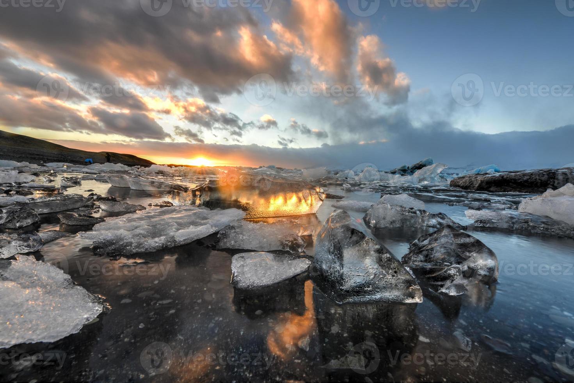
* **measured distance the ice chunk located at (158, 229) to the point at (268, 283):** 85.8 centimeters
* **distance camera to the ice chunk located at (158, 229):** 150.1 centimeters
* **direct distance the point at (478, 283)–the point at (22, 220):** 272.9 centimeters
